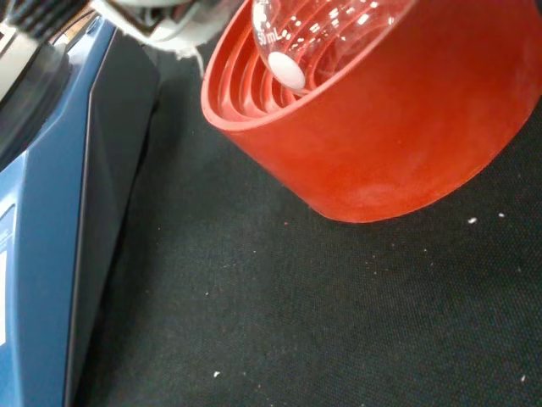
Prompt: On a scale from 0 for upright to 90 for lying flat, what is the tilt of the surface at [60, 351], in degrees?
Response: 4°

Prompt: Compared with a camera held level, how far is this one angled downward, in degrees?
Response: 33°

